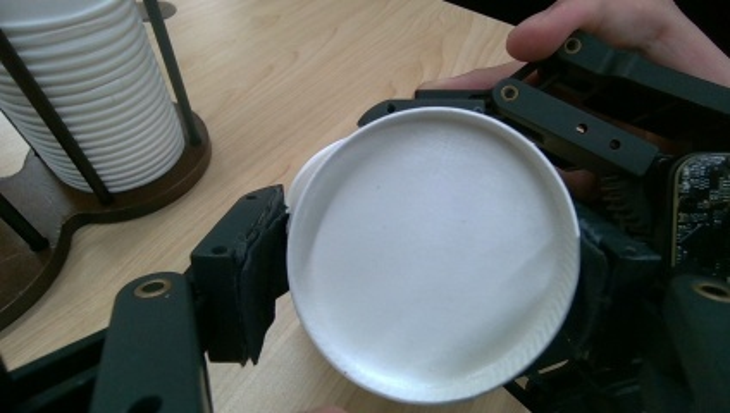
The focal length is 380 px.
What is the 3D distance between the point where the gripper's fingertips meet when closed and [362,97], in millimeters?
227

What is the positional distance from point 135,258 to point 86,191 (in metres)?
0.053

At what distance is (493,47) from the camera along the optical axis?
39.5cm

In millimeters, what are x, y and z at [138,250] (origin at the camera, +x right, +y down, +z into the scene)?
(-127, 25, 209)

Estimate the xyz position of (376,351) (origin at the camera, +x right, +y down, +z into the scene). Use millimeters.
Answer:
(2, 31, 80)

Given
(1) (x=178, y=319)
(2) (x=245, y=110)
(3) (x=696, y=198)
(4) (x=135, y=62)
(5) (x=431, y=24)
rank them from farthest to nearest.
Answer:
(5) (x=431, y=24), (2) (x=245, y=110), (4) (x=135, y=62), (3) (x=696, y=198), (1) (x=178, y=319)

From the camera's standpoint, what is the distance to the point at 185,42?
35.0 centimetres

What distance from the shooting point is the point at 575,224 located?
3.00 inches

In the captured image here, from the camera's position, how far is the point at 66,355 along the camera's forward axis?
6.1 centimetres

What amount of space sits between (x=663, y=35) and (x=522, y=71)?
42 millimetres

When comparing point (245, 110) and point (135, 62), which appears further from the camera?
point (245, 110)

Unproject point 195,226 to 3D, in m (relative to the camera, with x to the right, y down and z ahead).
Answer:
(-0.101, 0.012, 0.222)

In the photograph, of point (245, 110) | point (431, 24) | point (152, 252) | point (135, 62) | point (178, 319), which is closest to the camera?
point (178, 319)

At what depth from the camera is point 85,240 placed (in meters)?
0.210

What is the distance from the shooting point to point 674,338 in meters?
0.058

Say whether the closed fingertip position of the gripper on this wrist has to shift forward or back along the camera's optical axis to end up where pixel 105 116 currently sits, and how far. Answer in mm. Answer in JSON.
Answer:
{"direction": "forward", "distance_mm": 70}

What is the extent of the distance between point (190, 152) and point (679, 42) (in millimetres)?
248

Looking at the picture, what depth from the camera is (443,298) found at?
8.0 cm

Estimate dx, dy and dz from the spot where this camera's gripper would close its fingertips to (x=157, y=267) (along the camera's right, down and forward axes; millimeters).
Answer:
(-123, 26, 90)

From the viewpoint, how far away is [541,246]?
0.079 meters

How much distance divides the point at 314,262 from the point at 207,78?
0.289m

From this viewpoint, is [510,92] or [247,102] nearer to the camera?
[510,92]

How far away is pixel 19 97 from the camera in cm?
16.5

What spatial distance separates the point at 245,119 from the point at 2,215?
155mm

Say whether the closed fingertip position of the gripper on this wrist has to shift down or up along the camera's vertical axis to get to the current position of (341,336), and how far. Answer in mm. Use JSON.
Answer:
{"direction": "down", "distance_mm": 21}

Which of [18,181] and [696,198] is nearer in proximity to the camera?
[696,198]

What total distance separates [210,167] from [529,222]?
0.224 metres
